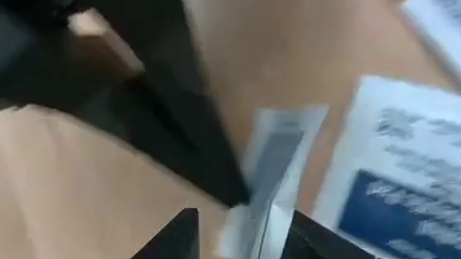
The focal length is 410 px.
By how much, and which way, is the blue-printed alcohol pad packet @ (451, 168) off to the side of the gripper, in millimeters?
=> Best guess: 49 millimeters right.
